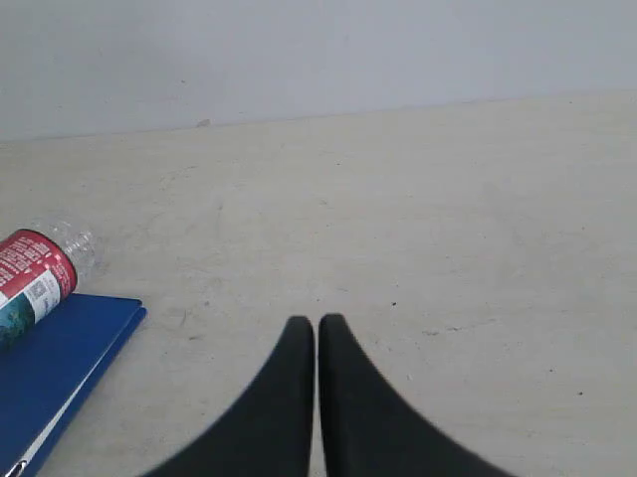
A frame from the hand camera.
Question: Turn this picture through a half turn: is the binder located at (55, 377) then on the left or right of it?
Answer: right

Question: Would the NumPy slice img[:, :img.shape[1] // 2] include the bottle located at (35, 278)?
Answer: yes

